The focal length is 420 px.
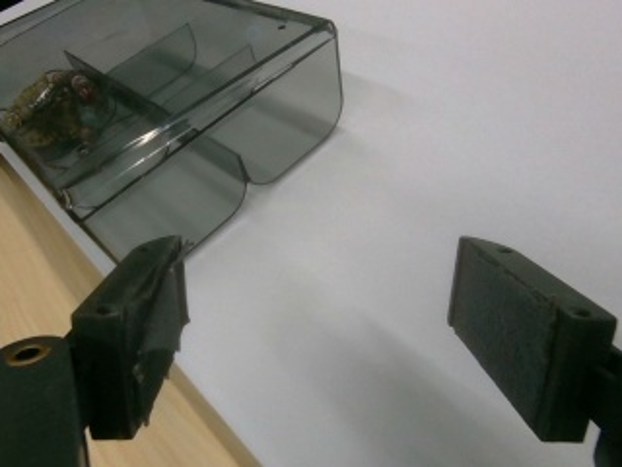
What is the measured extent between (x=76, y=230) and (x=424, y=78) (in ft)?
0.60

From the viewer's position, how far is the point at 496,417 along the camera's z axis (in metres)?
0.12

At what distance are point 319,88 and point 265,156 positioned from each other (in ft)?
0.12

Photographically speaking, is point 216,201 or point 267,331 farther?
point 216,201

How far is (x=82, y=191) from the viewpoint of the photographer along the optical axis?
0.419 feet

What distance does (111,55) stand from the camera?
273mm

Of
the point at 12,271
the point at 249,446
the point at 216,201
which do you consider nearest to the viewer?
the point at 249,446

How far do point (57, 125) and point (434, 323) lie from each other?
0.21m

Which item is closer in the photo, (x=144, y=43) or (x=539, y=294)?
(x=539, y=294)

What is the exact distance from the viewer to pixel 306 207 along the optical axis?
0.18 metres

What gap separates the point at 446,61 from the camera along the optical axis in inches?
8.63

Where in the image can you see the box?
(160, 125)

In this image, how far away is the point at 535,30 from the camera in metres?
0.22

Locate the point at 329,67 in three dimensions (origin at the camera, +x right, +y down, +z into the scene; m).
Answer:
(0.007, -0.069, 0.175)

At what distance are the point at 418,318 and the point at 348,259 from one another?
0.03 meters

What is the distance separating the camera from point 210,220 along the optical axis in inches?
6.63

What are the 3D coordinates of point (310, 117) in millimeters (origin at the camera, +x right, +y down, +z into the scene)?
(-1, -49, 181)

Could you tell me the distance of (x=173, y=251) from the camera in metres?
0.09
